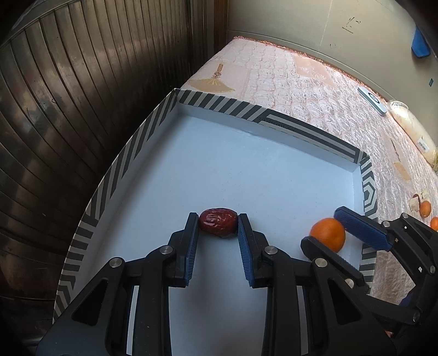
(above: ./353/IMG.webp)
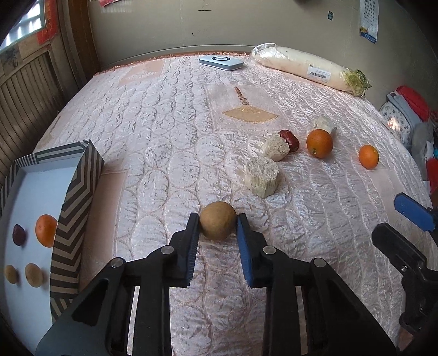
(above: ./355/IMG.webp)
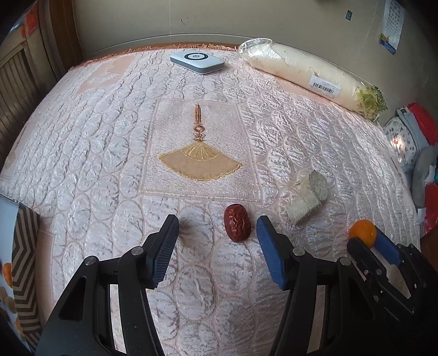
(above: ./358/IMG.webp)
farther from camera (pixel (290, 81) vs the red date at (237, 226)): Pixel (290, 81).
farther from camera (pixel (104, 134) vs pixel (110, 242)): Pixel (104, 134).
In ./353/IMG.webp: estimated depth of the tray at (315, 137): 5.6 inches.
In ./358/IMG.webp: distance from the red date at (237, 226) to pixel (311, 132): 6.6 inches.
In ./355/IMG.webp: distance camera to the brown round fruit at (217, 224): 4.2 inches.
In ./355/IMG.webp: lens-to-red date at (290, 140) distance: 6.5 inches.
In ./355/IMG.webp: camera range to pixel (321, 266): 2.4 inches.
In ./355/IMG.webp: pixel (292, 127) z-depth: 7.8 inches.
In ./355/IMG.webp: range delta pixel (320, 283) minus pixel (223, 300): -1.7 inches.
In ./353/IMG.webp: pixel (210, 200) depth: 5.4 inches.
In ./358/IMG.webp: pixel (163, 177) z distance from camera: 5.6 inches.
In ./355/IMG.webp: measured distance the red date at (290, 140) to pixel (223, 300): 6.4 inches.
